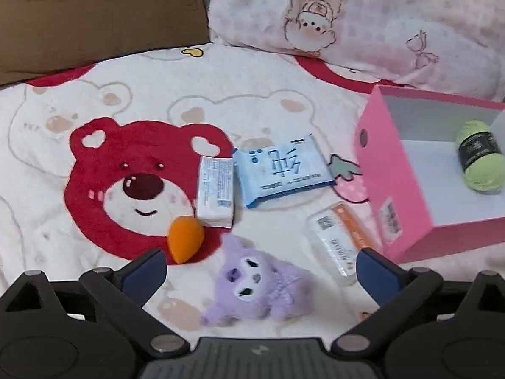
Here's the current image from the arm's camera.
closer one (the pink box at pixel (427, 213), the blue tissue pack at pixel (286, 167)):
The pink box.
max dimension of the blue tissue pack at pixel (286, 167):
12 centimetres.
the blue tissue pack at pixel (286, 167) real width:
7 centimetres.
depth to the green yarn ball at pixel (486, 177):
40 centimetres.
